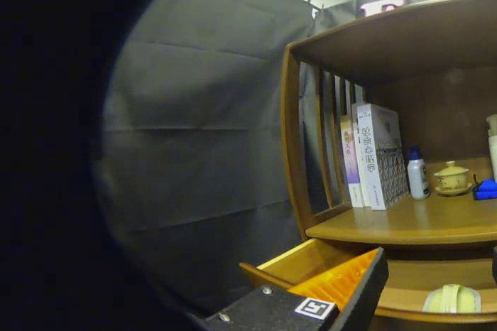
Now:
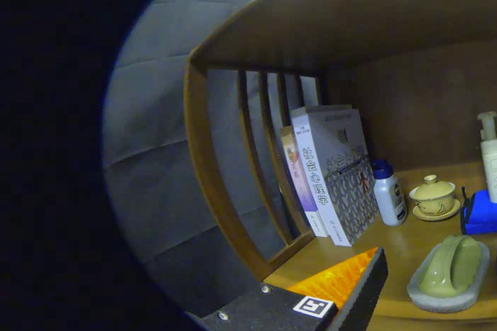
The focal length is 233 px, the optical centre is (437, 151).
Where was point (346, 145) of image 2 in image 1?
[389, 134]
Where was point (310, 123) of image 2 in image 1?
[371, 110]
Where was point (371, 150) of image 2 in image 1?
[404, 144]
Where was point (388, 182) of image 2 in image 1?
[419, 163]
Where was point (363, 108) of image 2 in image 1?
[400, 111]
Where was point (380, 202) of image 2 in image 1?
[411, 178]
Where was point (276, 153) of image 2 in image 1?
[336, 134]
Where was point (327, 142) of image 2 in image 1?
[379, 127]
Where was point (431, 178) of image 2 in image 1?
[451, 163]
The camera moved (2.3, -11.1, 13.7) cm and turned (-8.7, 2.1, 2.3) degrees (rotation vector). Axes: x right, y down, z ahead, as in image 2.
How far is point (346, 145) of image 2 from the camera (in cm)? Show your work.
Same point in image 1: (389, 134)
Lens distortion: too large to triangulate
Estimated depth ≈ 38.5 cm
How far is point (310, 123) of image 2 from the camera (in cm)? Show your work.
Same point in image 1: (371, 110)
Lens distortion: too large to triangulate
Estimated depth ≈ 29.8 cm
